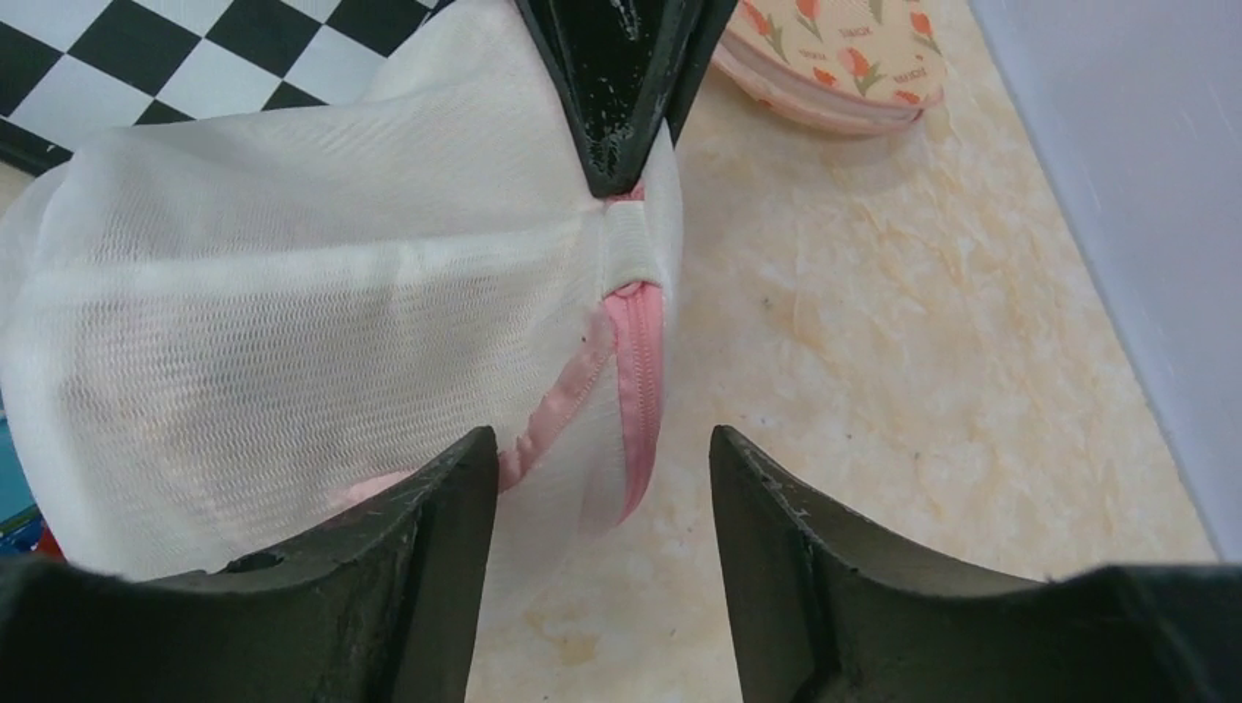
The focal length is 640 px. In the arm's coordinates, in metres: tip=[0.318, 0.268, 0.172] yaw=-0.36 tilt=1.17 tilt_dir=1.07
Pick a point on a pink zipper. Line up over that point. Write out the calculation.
Pink zipper: pixel (636, 303)
Where the gripper would land: (604, 443)
Error right in the image ≈ -0.002 m
Error up in the image ≈ 0.026 m
Image right, in the arm's axes = (cos(yaw), sin(yaw)) = (cos(-0.36), sin(-0.36)) = (0.936, -0.352)
Image up, in the arm's axes = (-sin(yaw), cos(yaw)) = (0.352, 0.936)
Move = error right * image right + error up * image up = -0.002 * (0.936, -0.352) + 0.026 * (0.352, 0.936) = (0.007, 0.025) m
Target = tip + move = (0.318, 0.268) + (0.007, 0.025) = (0.325, 0.293) m
Length of the move = sqrt(0.007^2 + 0.025^2) = 0.026 m
Lined up before the move (within 0.02 m)? 0.026 >= 0.02, so no
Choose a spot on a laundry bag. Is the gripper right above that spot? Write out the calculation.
Laundry bag: pixel (834, 59)
Where the gripper would land: (604, 443)
Error right in the image ≈ 0.175 m
Error up in the image ≈ 0.251 m
Image right, in the arm's axes = (cos(yaw), sin(yaw)) = (cos(-0.36), sin(-0.36)) = (0.936, -0.352)
Image up, in the arm's axes = (-sin(yaw), cos(yaw)) = (0.352, 0.936)
Move = error right * image right + error up * image up = 0.175 * (0.936, -0.352) + 0.251 * (0.352, 0.936) = (0.252, 0.173) m
Target = tip + move = (0.318, 0.268) + (0.252, 0.173) = (0.570, 0.441) m
Length of the move = sqrt(0.252^2 + 0.173^2) = 0.306 m
Lined up (within 0.02 m)? 0.306 >= 0.02, so no
